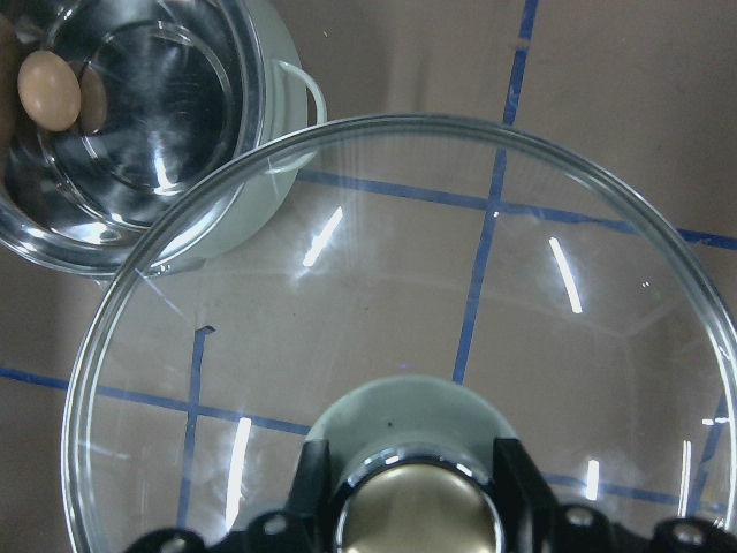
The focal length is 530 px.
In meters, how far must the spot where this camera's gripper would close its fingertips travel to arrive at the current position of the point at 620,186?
0.124

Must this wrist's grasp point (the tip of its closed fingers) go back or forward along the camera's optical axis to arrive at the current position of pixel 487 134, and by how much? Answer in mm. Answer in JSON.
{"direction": "forward", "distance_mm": 35}

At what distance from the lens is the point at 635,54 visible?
16.59 inches

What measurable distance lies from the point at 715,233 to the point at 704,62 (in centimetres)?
13.7

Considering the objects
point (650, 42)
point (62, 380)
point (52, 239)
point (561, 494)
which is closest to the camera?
point (52, 239)

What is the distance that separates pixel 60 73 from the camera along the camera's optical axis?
0.399 m

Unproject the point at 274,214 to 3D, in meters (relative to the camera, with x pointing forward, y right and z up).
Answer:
(0.437, -0.083, 0.048)

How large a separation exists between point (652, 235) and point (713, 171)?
304 mm

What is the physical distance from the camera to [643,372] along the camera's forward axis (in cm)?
43.6

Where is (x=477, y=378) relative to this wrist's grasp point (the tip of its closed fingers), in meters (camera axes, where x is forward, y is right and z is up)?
(0.320, 0.081, -0.035)

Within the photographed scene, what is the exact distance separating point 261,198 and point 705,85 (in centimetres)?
36.0

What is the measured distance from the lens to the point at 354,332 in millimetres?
478

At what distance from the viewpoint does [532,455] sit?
47.9 centimetres

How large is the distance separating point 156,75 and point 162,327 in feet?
0.704

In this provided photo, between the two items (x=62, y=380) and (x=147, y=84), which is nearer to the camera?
(x=147, y=84)

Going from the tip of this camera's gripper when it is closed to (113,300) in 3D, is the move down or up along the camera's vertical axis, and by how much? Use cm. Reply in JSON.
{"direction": "up", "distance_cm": 5.0}

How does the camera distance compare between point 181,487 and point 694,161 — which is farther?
point 181,487

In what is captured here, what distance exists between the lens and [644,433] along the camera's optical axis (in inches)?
17.68

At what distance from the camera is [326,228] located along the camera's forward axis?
1.479 feet

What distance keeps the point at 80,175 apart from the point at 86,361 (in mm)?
294

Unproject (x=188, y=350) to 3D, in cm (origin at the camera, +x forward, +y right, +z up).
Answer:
(48.5, -17.1, -7.1)

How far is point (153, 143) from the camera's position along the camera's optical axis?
17.13 inches

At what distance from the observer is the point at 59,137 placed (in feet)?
1.383

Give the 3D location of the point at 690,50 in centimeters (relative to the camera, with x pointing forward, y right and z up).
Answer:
(41.6, 24.8, 17.6)

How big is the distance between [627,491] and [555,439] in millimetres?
71

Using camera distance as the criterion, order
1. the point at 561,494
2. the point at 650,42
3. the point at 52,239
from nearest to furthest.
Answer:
the point at 52,239 → the point at 650,42 → the point at 561,494
